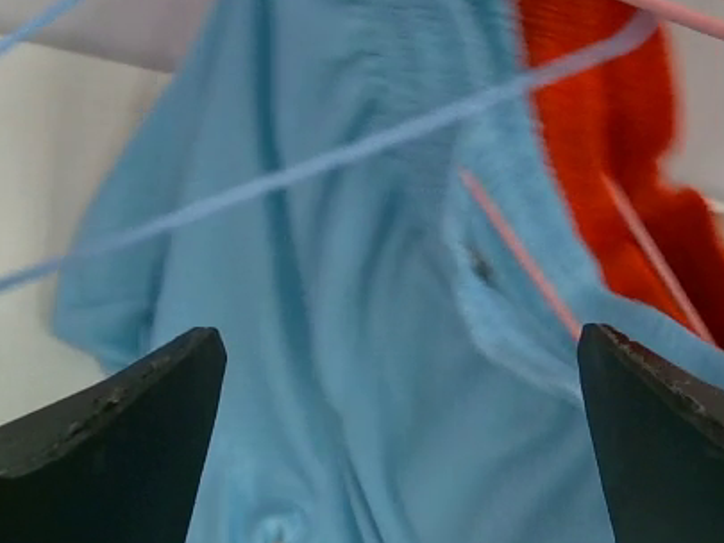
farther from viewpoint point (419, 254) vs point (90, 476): point (419, 254)
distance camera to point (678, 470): 9.5 cm
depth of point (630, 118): 29.2 cm
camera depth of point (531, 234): 27.5 cm
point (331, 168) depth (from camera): 29.6 cm
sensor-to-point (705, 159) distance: 74.5 cm
